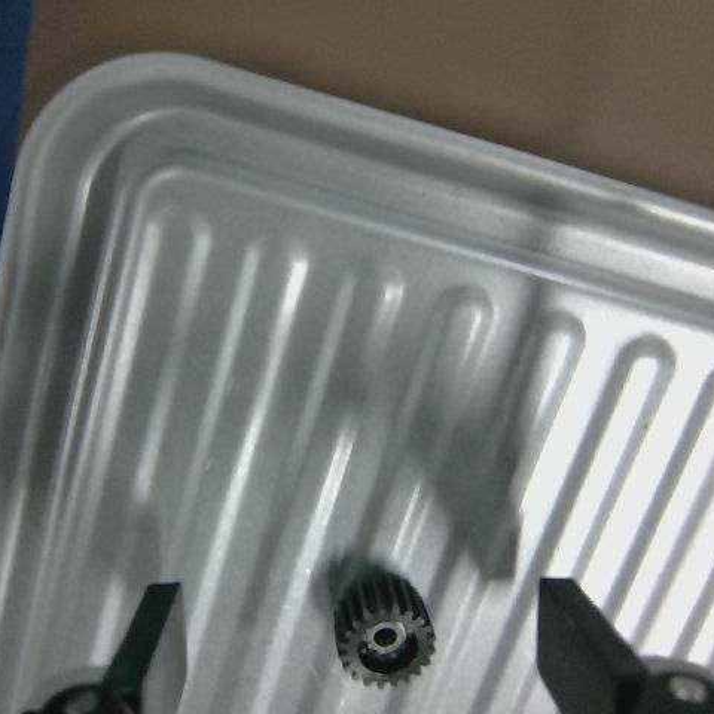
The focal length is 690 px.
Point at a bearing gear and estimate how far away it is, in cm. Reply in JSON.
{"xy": [381, 618], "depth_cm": 14.6}
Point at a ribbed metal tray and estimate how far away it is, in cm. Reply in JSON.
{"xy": [308, 333], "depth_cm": 14.3}
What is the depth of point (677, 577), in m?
0.157
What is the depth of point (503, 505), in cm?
15.2
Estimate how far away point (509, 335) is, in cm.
14.3
